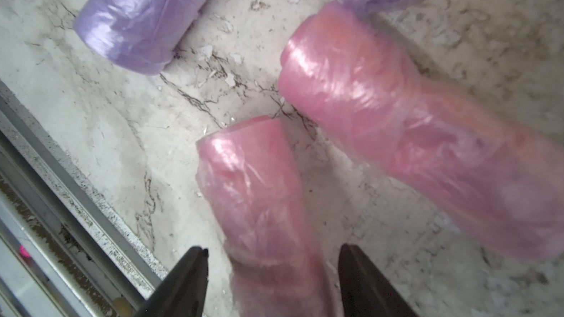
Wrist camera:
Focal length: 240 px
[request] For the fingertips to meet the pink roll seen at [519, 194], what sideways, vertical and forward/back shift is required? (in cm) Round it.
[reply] Right: 7 cm, then up: 4 cm, then back: 1 cm
